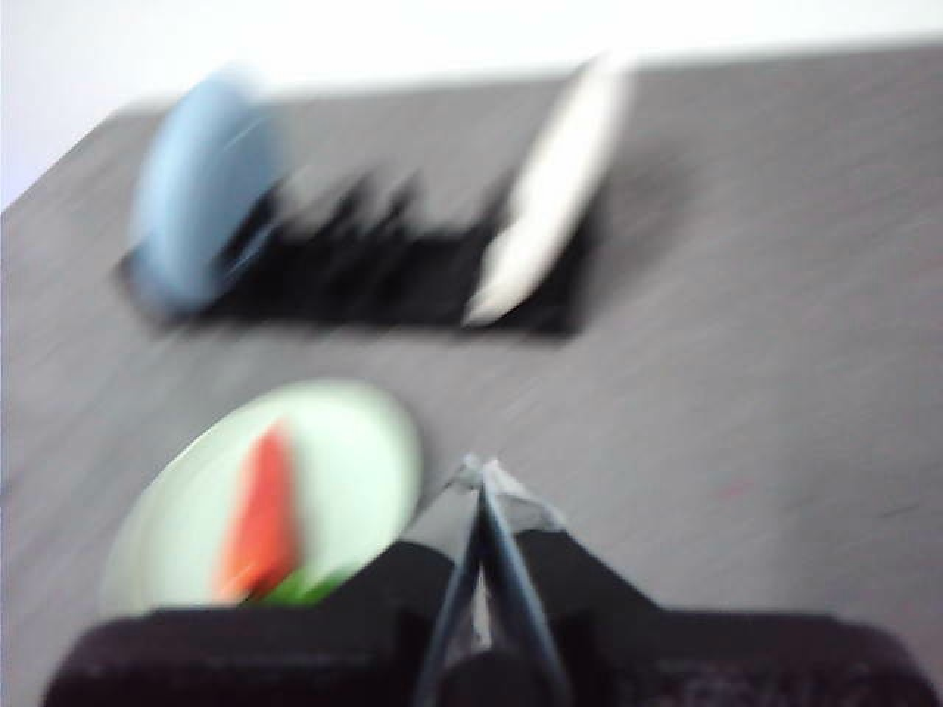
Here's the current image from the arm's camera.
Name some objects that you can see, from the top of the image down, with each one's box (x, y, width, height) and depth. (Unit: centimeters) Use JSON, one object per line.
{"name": "blue plate", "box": [131, 74, 153, 240], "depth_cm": 48.9}
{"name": "light green plate", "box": [100, 380, 321, 236], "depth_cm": 48.5}
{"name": "red chili pepper", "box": [214, 423, 85, 179], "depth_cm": 41.6}

